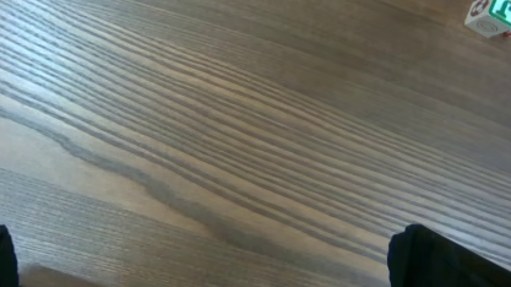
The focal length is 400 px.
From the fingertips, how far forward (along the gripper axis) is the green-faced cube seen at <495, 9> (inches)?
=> 12.0
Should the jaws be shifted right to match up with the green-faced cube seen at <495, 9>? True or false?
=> true
